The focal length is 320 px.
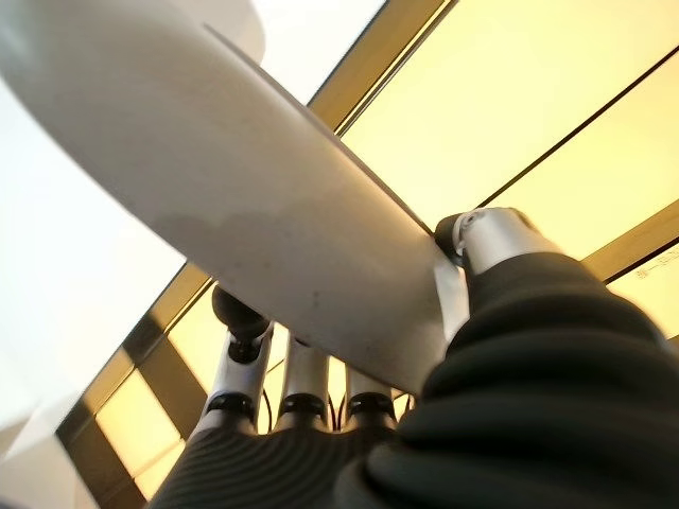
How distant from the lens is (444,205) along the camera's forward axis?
1.329ft

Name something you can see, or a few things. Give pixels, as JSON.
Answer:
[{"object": "plate", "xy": [233, 203]}]
